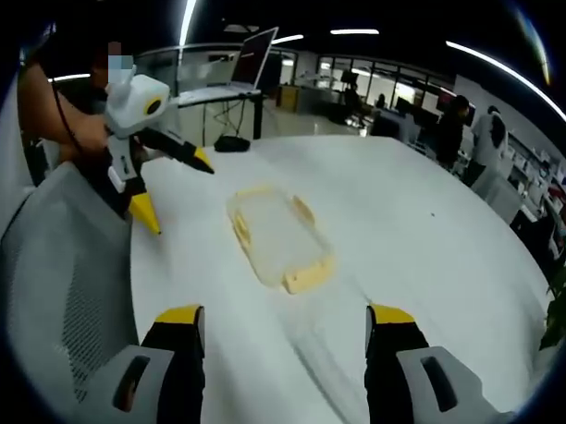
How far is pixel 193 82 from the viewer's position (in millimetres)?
3948

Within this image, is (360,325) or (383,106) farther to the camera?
(383,106)

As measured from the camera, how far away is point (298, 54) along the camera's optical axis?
412.0 cm

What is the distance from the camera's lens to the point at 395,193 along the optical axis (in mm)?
432

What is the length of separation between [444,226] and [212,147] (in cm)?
65.8

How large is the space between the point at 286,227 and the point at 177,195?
0.710 feet

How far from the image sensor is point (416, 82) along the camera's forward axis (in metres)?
3.026

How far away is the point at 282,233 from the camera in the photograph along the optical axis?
289mm

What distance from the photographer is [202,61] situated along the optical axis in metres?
3.720

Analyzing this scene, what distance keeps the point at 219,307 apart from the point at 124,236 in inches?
8.29

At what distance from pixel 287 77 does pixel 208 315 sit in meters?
5.743

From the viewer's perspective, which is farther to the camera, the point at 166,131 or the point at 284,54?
the point at 284,54

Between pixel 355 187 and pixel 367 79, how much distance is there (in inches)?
200.20

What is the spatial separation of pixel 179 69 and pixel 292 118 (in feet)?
11.302

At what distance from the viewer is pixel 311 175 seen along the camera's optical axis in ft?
1.444

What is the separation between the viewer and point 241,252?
0.254 meters

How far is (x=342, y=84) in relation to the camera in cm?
393.7

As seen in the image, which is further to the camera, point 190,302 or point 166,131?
point 166,131

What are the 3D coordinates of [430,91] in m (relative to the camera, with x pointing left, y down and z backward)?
(-3.323, -2.734, -2.828)

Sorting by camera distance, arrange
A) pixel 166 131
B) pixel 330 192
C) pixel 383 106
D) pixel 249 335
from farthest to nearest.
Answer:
pixel 383 106, pixel 330 192, pixel 166 131, pixel 249 335

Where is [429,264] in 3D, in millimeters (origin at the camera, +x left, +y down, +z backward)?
(-254, 91, -261)

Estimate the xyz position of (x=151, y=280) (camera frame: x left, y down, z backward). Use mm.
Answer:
(167, 86, -196)

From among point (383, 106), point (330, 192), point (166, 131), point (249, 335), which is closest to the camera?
point (249, 335)
